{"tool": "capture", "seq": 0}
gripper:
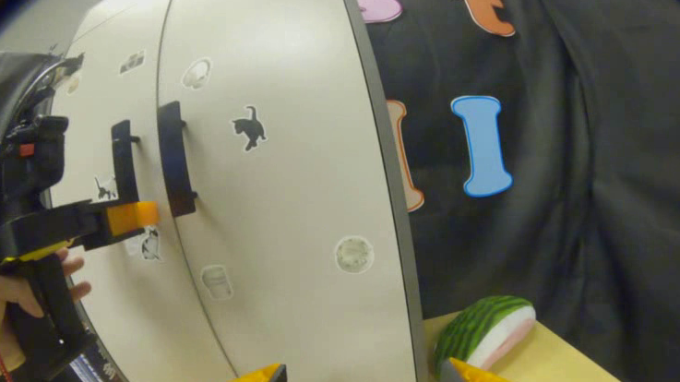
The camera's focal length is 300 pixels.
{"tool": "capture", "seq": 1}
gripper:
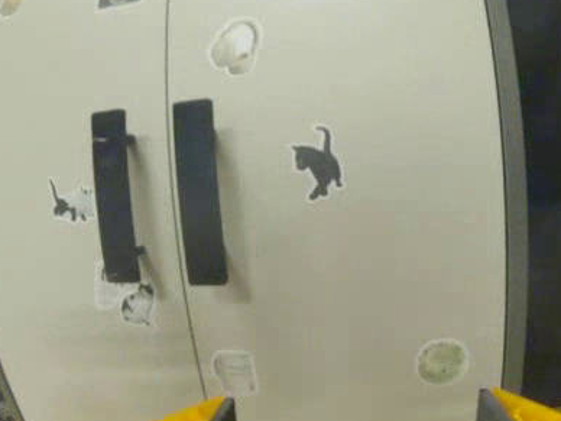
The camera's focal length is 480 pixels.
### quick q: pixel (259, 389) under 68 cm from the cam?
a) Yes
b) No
a)

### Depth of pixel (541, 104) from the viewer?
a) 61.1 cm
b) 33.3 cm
a)

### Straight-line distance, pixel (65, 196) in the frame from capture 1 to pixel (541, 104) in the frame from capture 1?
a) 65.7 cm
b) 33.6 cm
a)

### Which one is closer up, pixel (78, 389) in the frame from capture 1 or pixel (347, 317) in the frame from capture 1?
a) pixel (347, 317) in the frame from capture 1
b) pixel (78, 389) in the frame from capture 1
a)

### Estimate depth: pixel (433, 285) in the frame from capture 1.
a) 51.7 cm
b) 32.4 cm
b)

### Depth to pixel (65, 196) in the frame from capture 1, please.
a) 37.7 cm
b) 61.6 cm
a)

